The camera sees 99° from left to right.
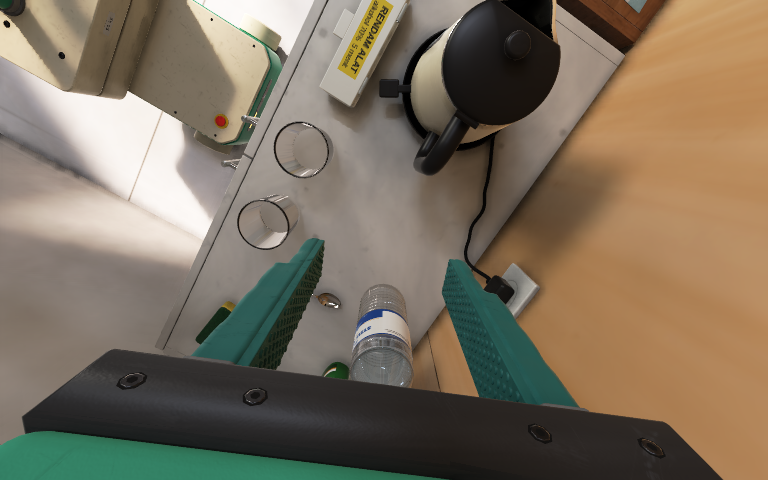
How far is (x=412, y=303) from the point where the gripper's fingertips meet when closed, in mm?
460

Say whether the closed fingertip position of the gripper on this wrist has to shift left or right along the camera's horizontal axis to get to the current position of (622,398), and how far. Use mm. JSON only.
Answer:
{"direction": "right", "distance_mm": 189}

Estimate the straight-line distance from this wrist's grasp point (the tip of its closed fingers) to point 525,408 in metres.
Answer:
0.138

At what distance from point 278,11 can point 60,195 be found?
1.045 m

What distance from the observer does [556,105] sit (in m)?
0.547

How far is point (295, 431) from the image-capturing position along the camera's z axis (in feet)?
0.198

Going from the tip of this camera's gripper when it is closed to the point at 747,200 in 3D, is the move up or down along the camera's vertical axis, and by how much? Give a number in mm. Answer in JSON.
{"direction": "up", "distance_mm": 47}

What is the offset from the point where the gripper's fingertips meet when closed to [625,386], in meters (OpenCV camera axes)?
(0.193, 0.101, 0.059)

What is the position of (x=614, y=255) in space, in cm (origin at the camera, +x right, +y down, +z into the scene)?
(23.9, 1.6, 34.5)

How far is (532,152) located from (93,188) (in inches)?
65.02

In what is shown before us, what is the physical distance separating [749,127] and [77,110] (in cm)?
189.6

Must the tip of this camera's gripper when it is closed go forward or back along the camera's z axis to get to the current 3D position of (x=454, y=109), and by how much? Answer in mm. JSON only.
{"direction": "forward", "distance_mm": 152}

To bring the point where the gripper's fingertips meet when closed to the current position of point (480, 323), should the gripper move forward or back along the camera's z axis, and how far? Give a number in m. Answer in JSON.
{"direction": "back", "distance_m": 0.071}

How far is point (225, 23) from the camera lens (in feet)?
3.415

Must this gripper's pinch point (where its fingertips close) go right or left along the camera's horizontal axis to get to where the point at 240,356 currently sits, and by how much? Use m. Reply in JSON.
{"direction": "left", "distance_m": 0.040}

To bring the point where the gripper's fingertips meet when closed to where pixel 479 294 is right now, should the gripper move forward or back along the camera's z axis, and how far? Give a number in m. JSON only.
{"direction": "back", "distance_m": 0.050}

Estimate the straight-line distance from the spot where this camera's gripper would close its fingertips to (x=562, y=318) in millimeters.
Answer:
260

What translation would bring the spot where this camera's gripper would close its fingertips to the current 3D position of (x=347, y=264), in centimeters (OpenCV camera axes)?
(-6.9, 2.9, 42.1)

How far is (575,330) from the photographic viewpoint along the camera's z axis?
1.115 feet

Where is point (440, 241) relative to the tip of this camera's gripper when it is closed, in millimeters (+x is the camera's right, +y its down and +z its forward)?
(104, -14, 407)
